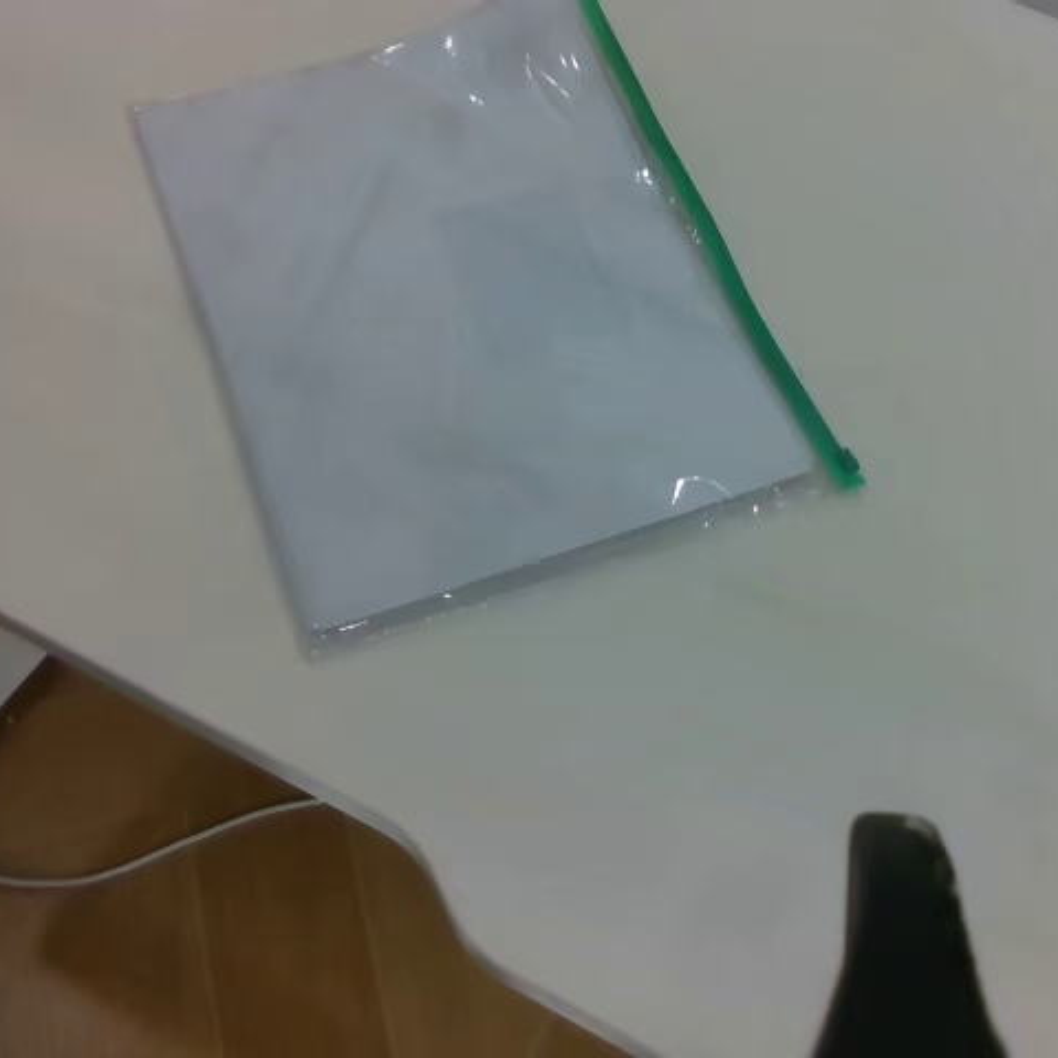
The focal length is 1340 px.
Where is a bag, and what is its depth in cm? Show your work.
Position in the image: (461, 309)
Opposite edges: (222, 383), (690, 227)
Size in the image = √((690 - 222)² + (383 - 227)²) = 493 px
True size ≈ 22.1 cm
Depth = focal length · true size / size in the image = 1340 · 22.1 / 493 = 60.1 cm
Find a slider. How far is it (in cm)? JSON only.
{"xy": [845, 468], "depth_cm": 56.3}
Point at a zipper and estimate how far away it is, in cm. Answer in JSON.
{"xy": [721, 263], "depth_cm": 61.3}
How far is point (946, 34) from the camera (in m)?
0.71
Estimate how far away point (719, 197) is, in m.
0.64
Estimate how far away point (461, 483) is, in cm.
54.4
